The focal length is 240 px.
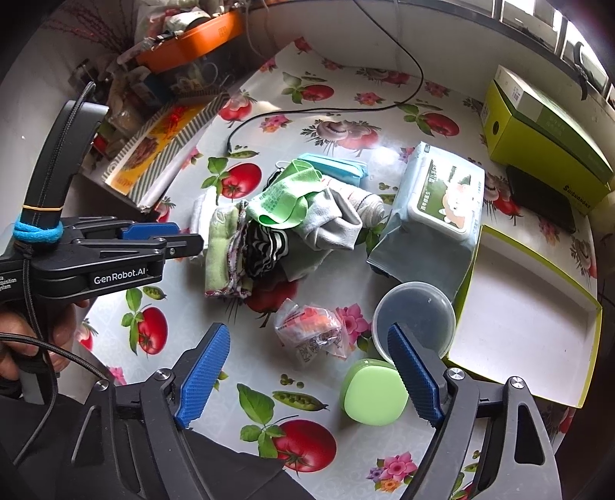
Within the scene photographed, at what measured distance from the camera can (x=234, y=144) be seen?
0.360 m

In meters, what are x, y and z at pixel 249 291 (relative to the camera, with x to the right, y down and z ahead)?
(-0.061, 0.032, 0.244)

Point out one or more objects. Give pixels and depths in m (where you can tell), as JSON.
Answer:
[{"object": "yellow-rimmed tray", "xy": [515, 319]}, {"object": "green case", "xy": [373, 392], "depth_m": 0.151}]

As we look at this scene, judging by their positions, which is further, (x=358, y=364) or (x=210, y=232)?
(x=210, y=232)

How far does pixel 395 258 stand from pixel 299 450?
221 mm

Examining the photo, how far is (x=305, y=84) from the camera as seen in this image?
39.6 centimetres

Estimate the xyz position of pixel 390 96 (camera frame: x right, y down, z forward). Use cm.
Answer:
(16.1, -31.7, 35.4)

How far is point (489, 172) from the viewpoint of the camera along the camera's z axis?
0.264m

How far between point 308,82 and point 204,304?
1.542ft

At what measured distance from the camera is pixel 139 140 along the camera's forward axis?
463 mm

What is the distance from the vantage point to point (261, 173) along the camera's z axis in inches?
12.73

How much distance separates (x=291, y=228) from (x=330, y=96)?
0.338 m

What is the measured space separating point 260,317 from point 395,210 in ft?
0.584

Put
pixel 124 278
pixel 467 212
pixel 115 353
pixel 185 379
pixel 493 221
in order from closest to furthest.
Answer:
1. pixel 185 379
2. pixel 124 278
3. pixel 467 212
4. pixel 493 221
5. pixel 115 353

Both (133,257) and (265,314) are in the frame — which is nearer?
(133,257)

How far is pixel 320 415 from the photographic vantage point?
0.202 metres

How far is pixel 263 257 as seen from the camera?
0.217 metres

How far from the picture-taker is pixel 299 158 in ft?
0.900
